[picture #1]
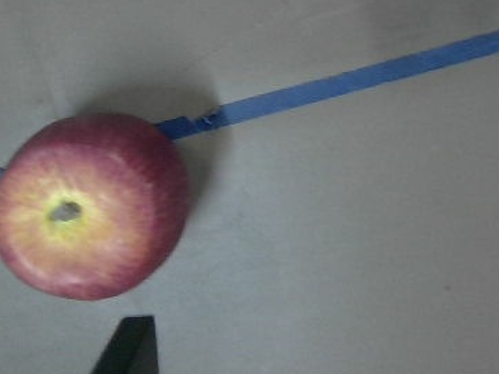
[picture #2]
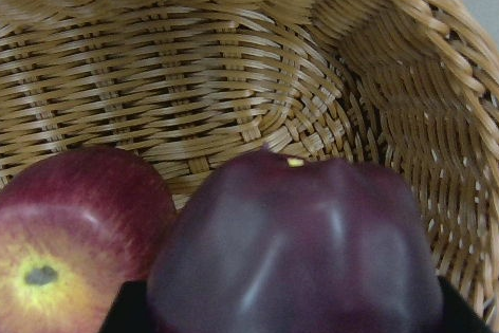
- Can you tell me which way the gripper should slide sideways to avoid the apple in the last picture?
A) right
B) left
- A
